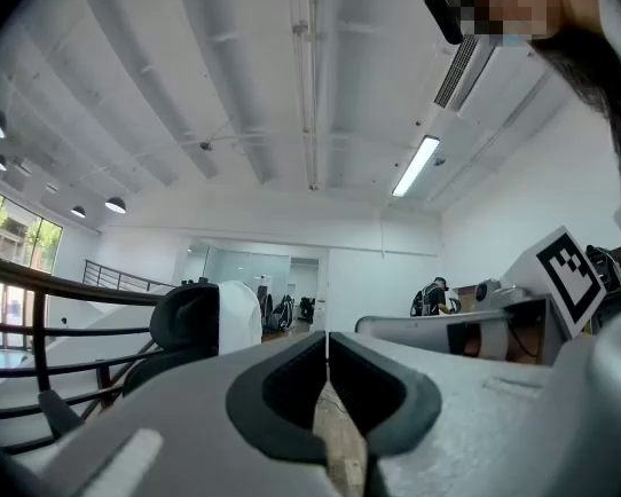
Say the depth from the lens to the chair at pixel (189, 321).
0.35 meters.
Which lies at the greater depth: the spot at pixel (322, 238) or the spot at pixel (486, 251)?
The spot at pixel (322, 238).
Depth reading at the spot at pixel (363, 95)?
1.62 meters.
